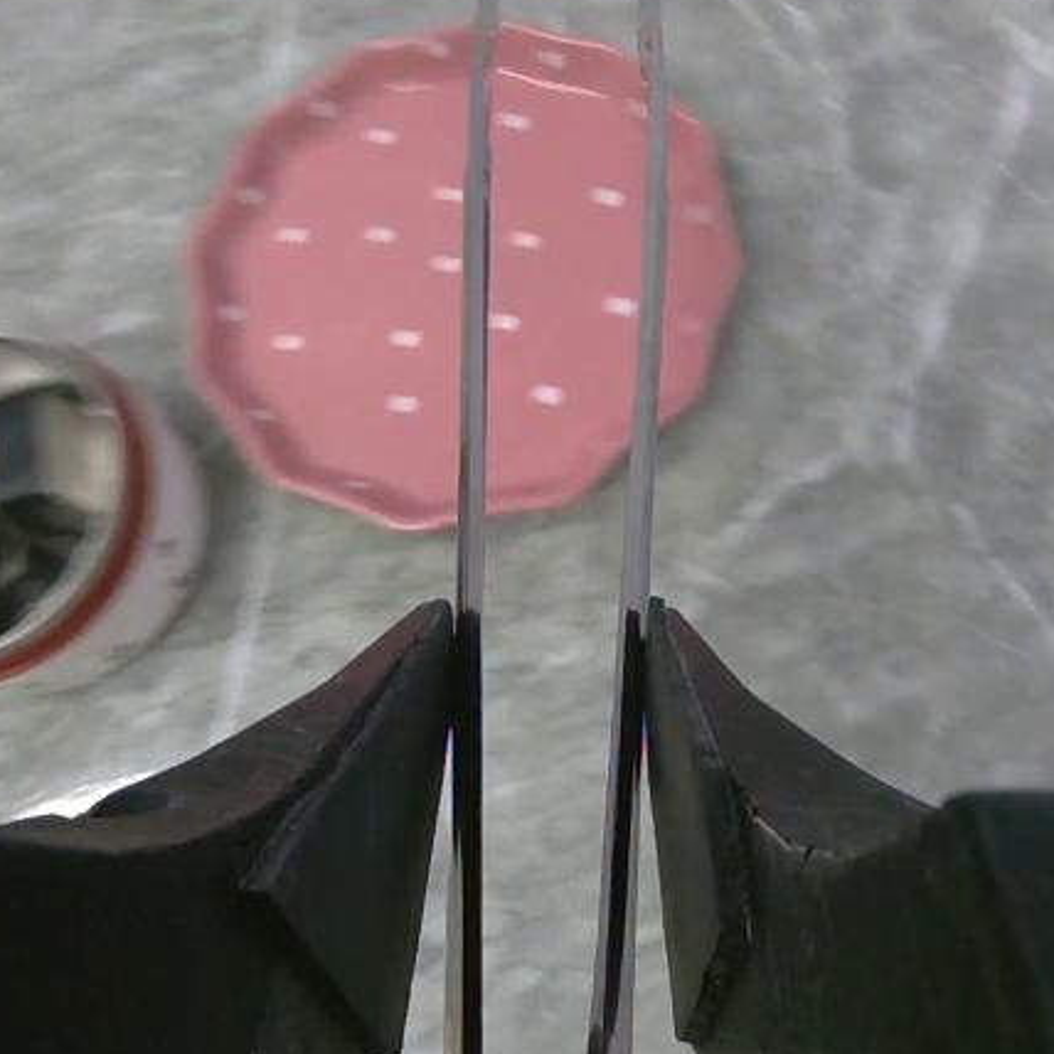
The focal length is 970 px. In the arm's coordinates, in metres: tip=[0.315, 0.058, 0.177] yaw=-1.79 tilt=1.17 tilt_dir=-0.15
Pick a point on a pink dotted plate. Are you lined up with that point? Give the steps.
Pink dotted plate: pixel (365, 294)
Where the gripper would land, going straight down: (646, 719)
Gap right in the picture ≈ -0.099 m
Gap up in the picture ≈ 0.150 m
Picture right, in the arm's axes = (cos(yaw), sin(yaw)) = (cos(-1.79), sin(-1.79)) = (-0.217, -0.976)
Picture up, in the arm's axes = (-sin(yaw), cos(yaw)) = (0.976, -0.217)
Move = gap right × picture right + gap up × picture up = -0.099 × (-0.217, -0.976) + 0.150 × (0.976, -0.217) = (0.168, 0.064) m
New position = tip + move = (0.315, 0.058) + (0.168, 0.064) = (0.483, 0.122) m
Length of the move = √(0.168² + 0.064²) = 0.180 m
Lined up (within 0.02 m)? 0.180 ≥ 0.02, so no
